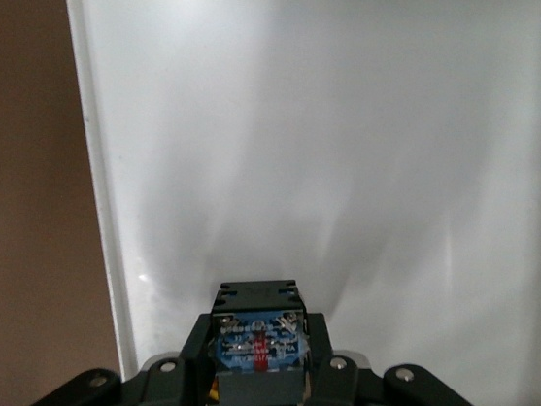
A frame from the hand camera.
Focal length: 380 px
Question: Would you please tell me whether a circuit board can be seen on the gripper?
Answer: Yes, a circuit board is visible on the gripper.

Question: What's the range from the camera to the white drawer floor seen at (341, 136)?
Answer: 15.9 centimetres.

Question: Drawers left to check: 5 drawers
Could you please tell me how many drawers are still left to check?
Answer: There are 5 drawers left to check.

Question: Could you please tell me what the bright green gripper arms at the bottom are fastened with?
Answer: The arms are black, not green; screws are visible on them.

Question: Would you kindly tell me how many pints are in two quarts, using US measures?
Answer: There are 4 US pints in two US quarts.

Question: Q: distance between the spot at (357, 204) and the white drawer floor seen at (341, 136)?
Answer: 3.1 centimetres.

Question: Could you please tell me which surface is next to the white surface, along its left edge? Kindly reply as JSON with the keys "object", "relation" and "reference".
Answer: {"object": "brown surface", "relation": "next to", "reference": "white surface"}

